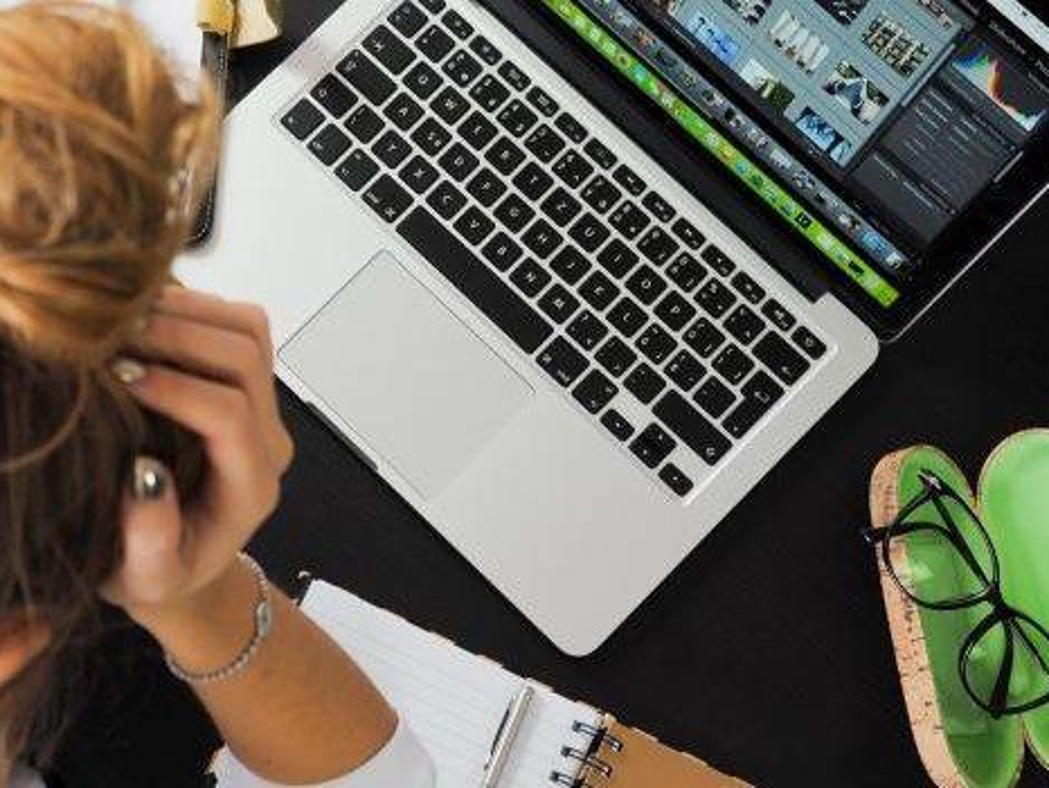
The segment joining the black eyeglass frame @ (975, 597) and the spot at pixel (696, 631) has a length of 5.3 inches.
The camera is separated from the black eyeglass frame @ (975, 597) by 35.6 inches.
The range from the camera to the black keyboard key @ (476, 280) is 37.4 inches.
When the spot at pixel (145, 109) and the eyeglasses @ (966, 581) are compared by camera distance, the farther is the eyeglasses @ (966, 581).
